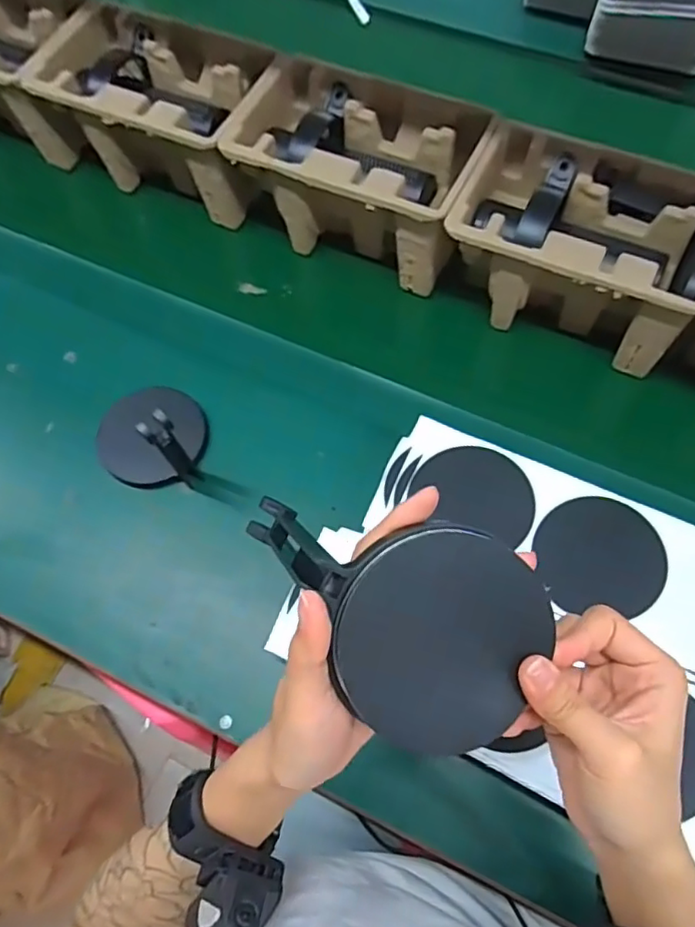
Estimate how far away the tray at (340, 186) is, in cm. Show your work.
Endpoints: (220, 135), (451, 204)
Actual size ≈ 23.9 cm
Size in pixels = sqrt((451 - 220)^2 + (204 - 135)^2) = 241 px
Focal length ≈ 590 px
Distance from the camera = focal length * actual size / size in pixels = 590 * 23.9 / 241 = 58.5 cm
